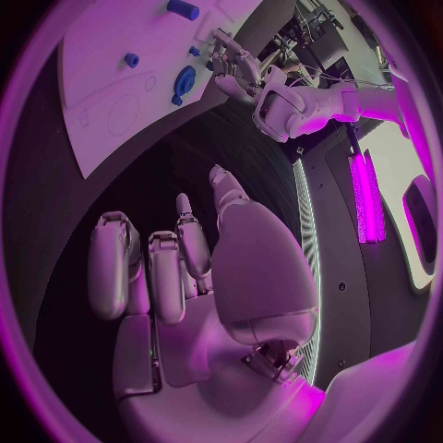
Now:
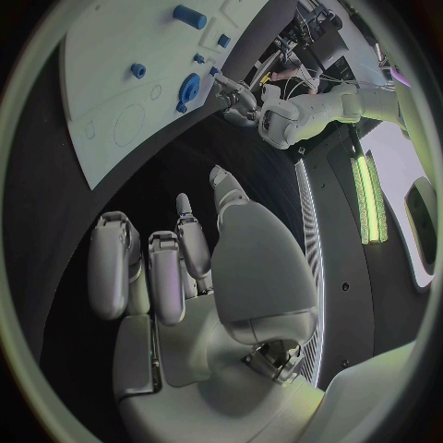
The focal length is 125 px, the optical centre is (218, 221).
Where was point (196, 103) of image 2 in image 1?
[192, 97]
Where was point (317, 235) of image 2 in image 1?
[315, 236]
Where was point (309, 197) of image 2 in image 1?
[307, 198]
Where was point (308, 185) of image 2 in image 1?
[306, 187]
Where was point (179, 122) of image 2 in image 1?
[175, 115]
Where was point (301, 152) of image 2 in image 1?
[299, 152]
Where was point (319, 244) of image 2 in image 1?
[316, 245]
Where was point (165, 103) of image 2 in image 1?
[160, 95]
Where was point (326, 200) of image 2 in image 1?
[323, 200]
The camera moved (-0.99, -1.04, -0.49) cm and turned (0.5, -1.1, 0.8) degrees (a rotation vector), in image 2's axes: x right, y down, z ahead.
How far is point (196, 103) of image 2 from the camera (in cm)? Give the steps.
In image 1: (192, 97)
Lens distortion: too large to triangulate
Depth ≈ 31.6 cm
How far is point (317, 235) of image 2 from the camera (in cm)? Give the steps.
In image 1: (315, 236)
Lens distortion: too large to triangulate
Depth ≈ 127.6 cm
